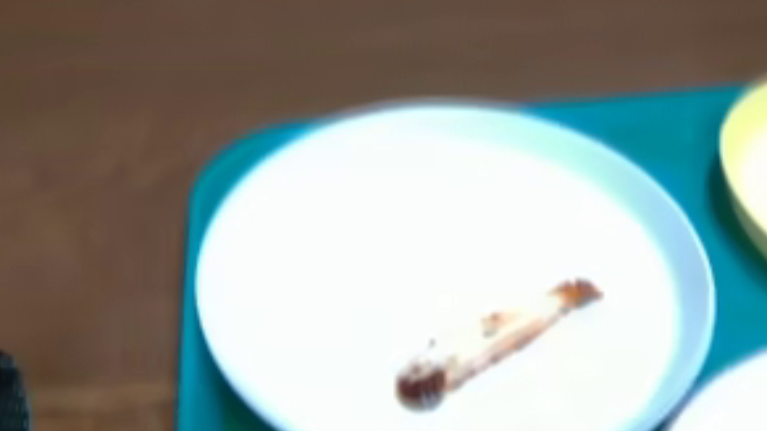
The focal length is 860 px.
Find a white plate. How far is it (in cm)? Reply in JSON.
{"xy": [426, 211], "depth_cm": 35.8}
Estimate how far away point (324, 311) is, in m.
0.310
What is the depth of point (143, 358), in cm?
29.9
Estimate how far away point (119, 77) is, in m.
0.447
